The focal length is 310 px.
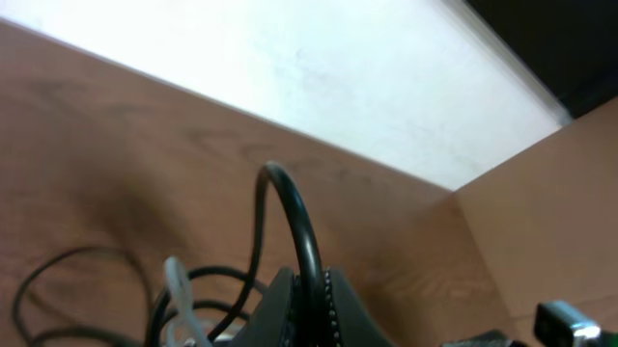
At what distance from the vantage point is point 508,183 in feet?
3.077

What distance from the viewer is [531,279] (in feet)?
2.745

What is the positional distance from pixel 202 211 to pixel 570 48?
0.824m

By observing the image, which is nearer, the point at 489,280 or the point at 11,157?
the point at 11,157

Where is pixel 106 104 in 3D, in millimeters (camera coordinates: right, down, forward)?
(-293, -99, 445)

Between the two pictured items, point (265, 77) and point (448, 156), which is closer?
point (265, 77)

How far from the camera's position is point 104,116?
434 millimetres

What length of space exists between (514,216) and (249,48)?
860mm

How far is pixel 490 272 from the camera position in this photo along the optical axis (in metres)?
0.926

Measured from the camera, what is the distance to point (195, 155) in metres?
0.495

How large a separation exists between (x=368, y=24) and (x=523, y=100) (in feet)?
1.561

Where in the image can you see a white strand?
[176,293]

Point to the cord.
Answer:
(307, 253)

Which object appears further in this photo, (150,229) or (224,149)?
(224,149)

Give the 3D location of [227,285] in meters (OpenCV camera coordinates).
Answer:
(-0.111, 0.149, 0.415)

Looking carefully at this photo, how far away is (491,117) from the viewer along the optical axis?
0.771m

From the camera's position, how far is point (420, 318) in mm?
622

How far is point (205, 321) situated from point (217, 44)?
1.324 ft

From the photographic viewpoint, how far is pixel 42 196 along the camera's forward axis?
0.340 m
